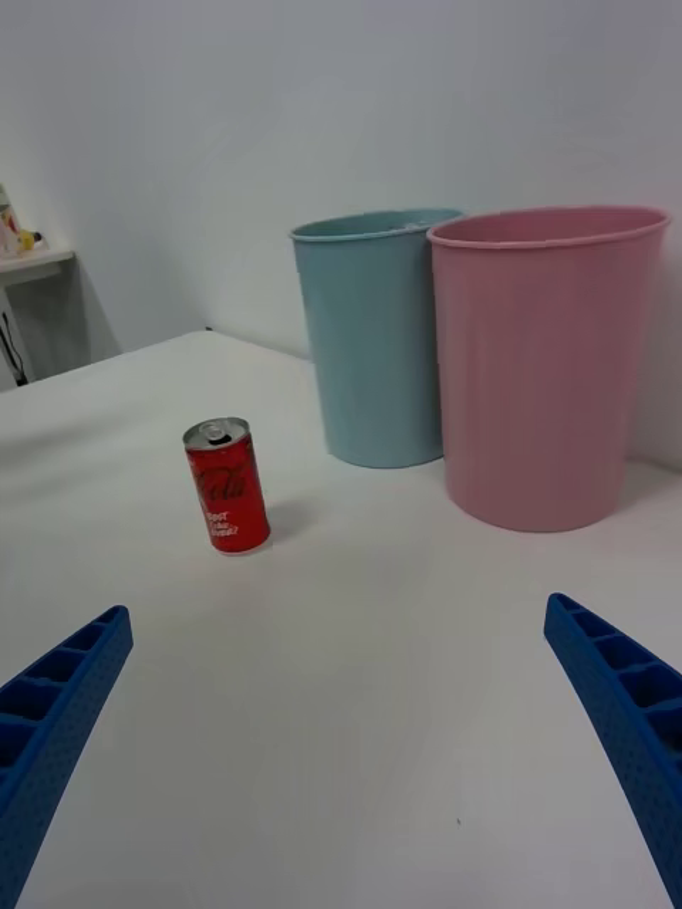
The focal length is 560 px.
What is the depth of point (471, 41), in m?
0.486
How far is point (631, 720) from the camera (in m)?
0.102
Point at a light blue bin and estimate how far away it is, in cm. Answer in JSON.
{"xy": [368, 301], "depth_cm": 47.3}
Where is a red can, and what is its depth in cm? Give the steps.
Position in the image: (223, 462)
Endpoints: (212, 419), (245, 550)
Apparent span = sqrt((245 - 212)^2 + (550 - 419)^2) = 135 px
True span: about 11.0 cm
Distance = focal length * true span / apparent span = 560 * 11.0 / 135 = 45.6 cm
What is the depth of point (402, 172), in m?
0.601
